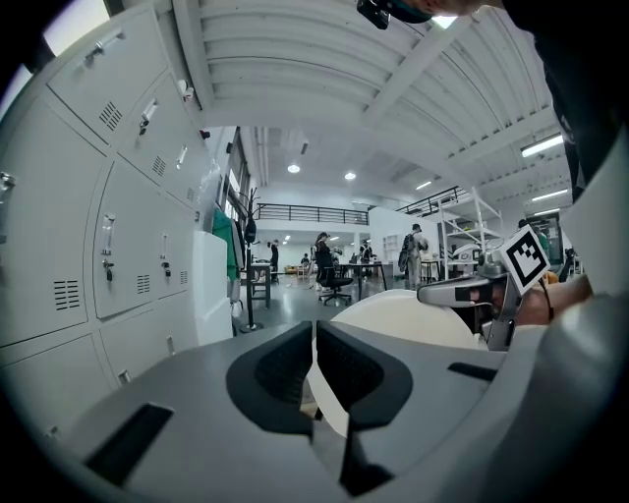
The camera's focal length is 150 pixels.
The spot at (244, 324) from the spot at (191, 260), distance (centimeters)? Approximately 138.7 cm.
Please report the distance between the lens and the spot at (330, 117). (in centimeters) Its depth is about 139.7 cm.
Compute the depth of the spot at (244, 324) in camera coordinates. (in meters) Estimated at 1.724 m.
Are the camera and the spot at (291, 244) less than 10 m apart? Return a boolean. True
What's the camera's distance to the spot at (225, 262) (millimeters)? It's roughly 1184 mm from the lens.
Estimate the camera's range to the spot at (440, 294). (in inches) It's about 6.1 in away.
